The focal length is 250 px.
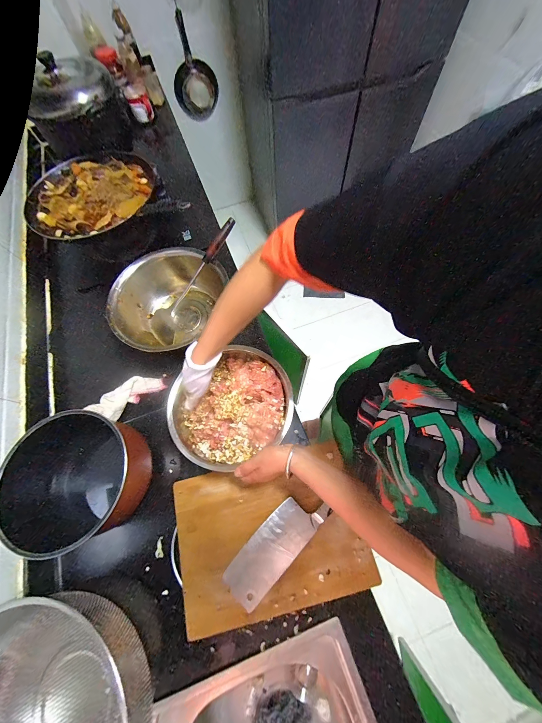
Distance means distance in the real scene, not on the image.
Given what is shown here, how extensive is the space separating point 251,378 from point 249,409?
62mm

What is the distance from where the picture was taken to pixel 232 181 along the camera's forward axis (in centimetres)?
156.9

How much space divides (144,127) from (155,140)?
0.176 ft

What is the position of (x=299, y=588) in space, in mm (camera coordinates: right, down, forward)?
(51, 412, 461)

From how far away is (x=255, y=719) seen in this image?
0.525 metres

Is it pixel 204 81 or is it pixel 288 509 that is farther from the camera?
pixel 204 81

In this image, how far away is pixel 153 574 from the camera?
19.46 inches

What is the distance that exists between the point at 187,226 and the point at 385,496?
2.929 feet

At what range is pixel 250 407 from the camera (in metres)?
0.502

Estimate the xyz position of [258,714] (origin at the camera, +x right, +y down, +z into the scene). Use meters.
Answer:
(-0.027, 0.739, 0.530)

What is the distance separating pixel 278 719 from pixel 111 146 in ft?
4.976

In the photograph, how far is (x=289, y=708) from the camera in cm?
52.3

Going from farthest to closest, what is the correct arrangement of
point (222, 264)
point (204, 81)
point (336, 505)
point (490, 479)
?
point (204, 81), point (222, 264), point (336, 505), point (490, 479)

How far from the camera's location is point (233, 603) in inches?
17.89

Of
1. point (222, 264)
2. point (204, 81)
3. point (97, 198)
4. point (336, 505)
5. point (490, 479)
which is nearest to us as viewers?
point (490, 479)

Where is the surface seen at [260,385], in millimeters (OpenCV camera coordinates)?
(-22, 49, 519)

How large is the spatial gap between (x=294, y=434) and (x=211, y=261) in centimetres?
46.9

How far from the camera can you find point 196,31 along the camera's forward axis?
1.134 m

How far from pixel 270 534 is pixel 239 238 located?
177.2 centimetres

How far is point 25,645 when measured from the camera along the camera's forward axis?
1.180ft

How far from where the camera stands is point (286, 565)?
47.5 cm

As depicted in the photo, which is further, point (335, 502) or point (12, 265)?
point (12, 265)

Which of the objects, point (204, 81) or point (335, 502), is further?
point (204, 81)
